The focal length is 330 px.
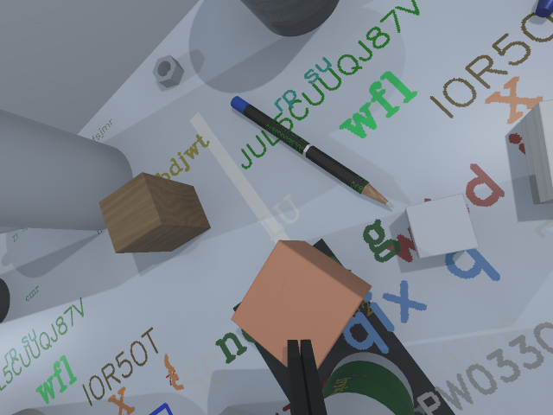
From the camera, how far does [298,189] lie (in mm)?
215

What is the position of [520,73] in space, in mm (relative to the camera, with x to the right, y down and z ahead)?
(130, -72, 177)

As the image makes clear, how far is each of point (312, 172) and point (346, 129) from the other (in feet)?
0.112

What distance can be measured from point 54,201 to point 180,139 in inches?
3.64

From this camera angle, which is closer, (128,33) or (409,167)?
(409,167)

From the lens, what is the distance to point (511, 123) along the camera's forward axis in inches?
6.95

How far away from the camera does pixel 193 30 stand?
258 mm

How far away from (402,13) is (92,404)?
352 millimetres

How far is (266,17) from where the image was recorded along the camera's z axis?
20.7cm

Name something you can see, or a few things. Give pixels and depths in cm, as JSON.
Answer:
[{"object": "mug", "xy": [54, 176], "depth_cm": 20.5}, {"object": "nut", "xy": [164, 68], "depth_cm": 25.9}, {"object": "pencil", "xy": [308, 150], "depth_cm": 20.6}, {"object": "cube", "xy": [300, 300], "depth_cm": 15.8}, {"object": "block", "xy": [441, 226], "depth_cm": 16.0}]

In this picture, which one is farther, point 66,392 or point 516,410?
point 66,392

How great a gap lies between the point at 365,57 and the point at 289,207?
0.105 meters

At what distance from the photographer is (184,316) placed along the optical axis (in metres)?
0.236

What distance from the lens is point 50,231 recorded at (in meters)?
0.292

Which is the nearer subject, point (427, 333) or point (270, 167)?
point (427, 333)

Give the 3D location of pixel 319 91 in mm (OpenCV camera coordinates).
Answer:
(28, -76, 217)

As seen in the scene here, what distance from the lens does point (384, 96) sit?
0.201 metres

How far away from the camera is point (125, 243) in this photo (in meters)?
0.194
